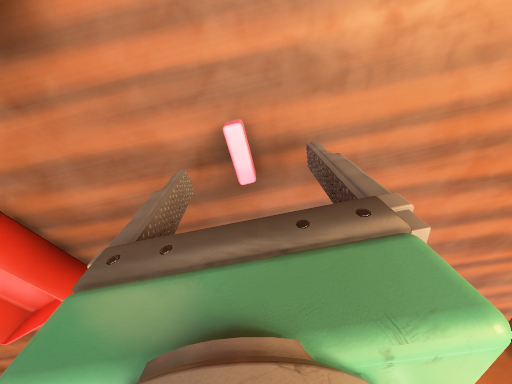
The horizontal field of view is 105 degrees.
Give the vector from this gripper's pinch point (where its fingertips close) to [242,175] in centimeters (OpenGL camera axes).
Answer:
(-0.5, -0.6, -0.8)

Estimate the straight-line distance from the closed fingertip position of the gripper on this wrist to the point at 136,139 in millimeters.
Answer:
115

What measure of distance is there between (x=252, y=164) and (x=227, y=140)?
0.033 metres

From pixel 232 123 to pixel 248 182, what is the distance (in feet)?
0.188

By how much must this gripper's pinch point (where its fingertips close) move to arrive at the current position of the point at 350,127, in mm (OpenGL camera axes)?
(102, 42, -13)

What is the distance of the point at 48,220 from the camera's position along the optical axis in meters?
0.238

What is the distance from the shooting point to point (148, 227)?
11.3cm

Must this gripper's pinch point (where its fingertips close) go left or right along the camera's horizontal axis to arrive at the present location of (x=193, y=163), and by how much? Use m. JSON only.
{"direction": "left", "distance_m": 0.058}

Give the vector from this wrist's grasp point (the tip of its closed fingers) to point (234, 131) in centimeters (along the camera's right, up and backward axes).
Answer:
(-1.1, 3.1, 1.3)

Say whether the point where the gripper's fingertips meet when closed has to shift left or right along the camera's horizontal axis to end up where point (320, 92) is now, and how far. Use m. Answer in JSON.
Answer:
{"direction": "right", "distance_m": 0.067}

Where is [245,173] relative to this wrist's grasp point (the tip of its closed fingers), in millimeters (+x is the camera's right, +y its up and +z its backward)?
(-2, -4, -7)

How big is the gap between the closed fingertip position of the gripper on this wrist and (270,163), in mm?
38

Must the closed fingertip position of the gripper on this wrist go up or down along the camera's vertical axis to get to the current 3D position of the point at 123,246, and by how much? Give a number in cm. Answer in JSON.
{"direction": "down", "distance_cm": 4.4}

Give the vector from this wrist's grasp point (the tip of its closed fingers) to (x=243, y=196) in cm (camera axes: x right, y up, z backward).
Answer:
(-0.7, -2.7, -4.8)

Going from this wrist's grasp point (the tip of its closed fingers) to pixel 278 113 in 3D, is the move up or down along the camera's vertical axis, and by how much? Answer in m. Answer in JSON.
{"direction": "up", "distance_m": 0.053}

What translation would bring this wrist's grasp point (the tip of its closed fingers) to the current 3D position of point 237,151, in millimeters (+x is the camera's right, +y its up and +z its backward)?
(-9, 15, 4)

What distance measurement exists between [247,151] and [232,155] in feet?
0.047

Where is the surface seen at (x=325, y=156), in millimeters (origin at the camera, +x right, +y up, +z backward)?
(49, 25, -139)

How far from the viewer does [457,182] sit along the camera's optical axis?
0.234 meters

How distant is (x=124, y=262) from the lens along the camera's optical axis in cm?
7.1
